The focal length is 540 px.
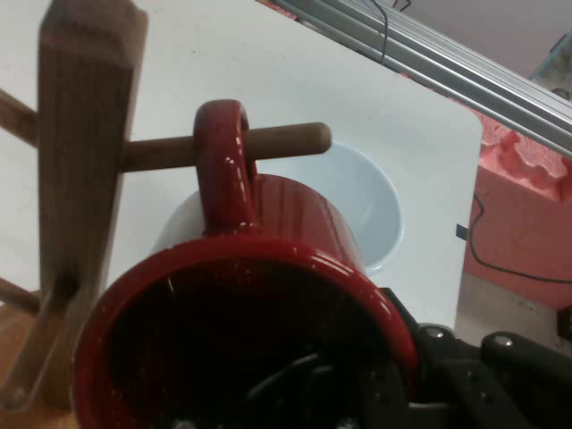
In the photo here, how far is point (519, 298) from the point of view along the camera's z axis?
132.7 centimetres

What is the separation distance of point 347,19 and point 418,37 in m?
0.116

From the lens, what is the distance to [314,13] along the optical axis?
861 millimetres

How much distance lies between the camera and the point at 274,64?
63.8 cm

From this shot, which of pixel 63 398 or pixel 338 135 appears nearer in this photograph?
pixel 63 398

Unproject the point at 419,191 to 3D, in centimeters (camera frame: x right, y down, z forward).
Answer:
(14.6, -2.4, 59.5)

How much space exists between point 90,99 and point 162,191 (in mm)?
354

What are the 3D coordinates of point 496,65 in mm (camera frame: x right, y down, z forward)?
(344, -243, 894)

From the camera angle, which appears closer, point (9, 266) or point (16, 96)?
point (9, 266)

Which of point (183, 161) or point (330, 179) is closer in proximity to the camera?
point (183, 161)

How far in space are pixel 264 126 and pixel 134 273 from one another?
0.466m

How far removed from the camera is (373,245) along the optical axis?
463 mm

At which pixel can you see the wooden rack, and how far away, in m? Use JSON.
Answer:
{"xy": [85, 179], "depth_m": 0.167}

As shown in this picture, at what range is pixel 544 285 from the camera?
1276mm

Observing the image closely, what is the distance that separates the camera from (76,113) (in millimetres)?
147

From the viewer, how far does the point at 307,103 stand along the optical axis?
0.618 metres

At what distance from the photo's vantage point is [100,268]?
0.213 metres

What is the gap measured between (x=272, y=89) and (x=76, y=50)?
49.2cm
